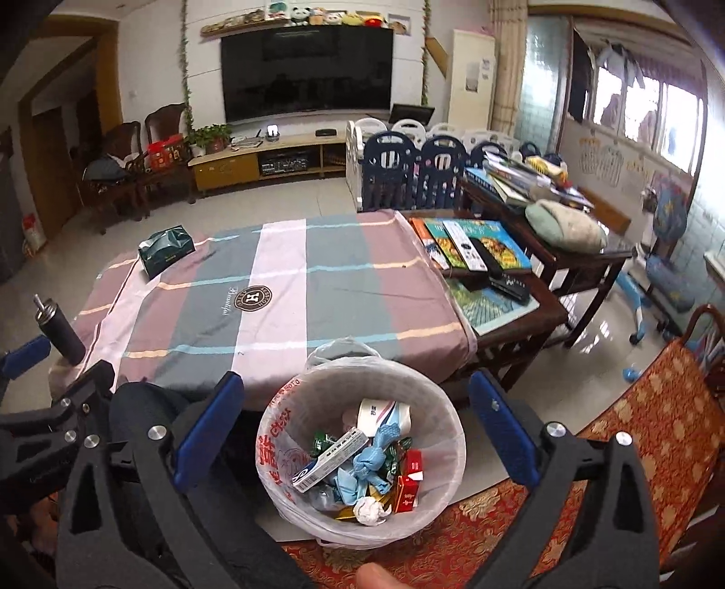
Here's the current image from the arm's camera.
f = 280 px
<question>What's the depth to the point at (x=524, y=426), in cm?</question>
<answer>Approx. 8 cm.</answer>
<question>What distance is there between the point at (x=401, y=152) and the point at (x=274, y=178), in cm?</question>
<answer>Approx. 142 cm.</answer>
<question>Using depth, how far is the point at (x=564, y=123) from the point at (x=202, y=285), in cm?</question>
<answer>Approx. 306 cm.</answer>
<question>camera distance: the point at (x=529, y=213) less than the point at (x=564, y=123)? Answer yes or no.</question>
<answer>Yes.</answer>
